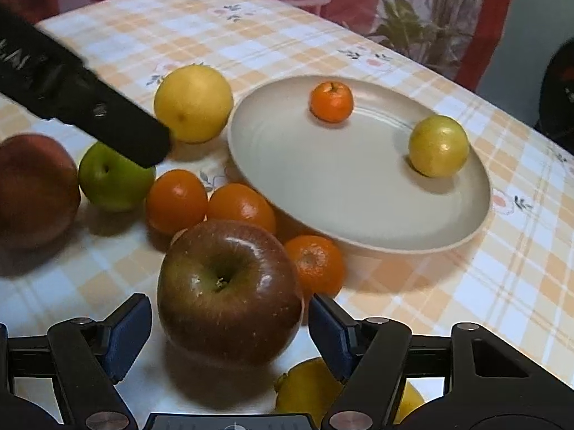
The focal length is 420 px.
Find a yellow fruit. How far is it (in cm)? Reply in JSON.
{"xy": [194, 100], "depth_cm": 26.9}
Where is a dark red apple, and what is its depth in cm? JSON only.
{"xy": [228, 290], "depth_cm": 13.1}
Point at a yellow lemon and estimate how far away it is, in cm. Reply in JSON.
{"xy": [309, 388], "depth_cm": 13.6}
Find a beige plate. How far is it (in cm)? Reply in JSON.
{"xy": [346, 180], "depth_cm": 28.1}
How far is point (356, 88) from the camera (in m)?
0.340
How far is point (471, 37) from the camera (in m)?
0.832
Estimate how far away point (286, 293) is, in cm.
13.2
